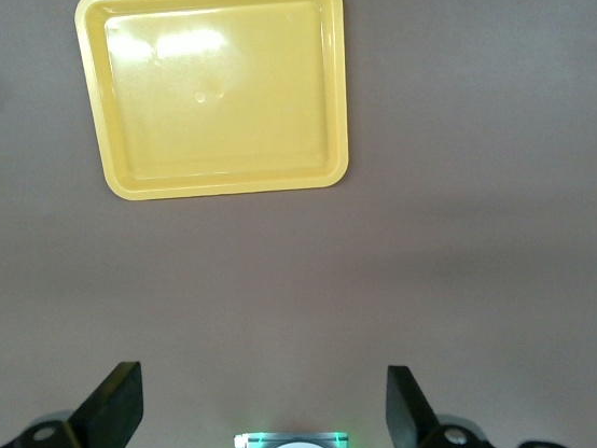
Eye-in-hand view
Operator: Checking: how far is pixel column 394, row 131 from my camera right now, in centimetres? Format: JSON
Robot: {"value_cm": 58.4}
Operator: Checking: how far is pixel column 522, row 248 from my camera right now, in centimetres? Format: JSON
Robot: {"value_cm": 63.3}
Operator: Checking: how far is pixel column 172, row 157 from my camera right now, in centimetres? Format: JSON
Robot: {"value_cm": 59.0}
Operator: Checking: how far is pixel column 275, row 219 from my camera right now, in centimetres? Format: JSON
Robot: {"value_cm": 61.7}
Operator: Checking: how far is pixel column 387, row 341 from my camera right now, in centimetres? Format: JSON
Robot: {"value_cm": 67.5}
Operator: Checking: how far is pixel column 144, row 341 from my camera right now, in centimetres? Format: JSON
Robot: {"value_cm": 67.0}
